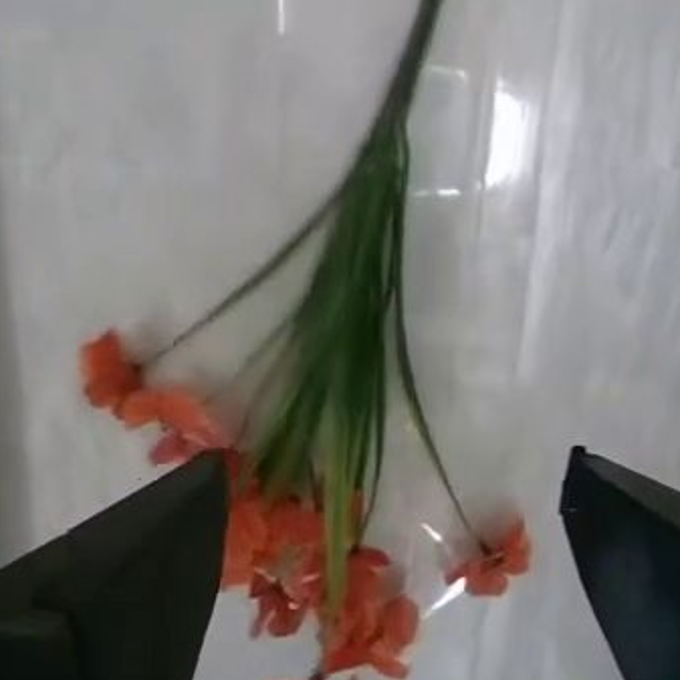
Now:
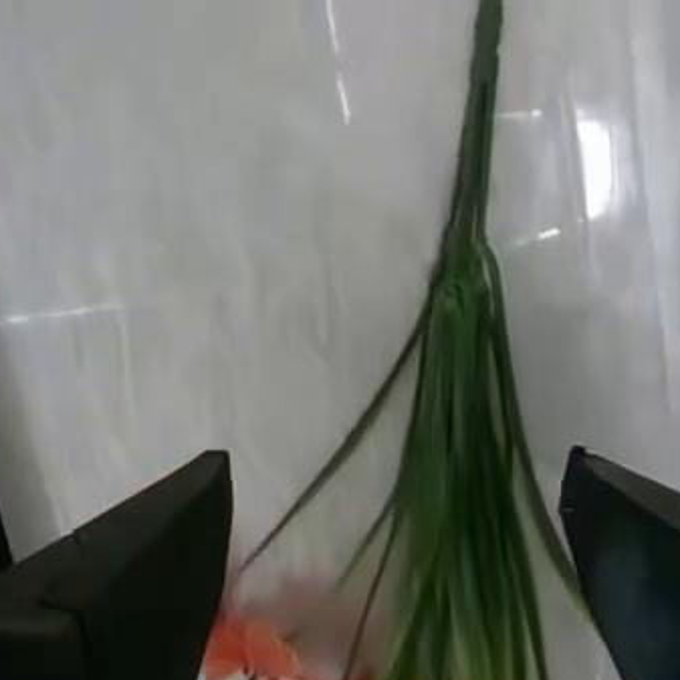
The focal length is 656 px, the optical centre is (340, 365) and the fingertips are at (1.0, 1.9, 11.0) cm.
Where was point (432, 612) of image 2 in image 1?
[312, 390]
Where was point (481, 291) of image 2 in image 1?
[394, 167]
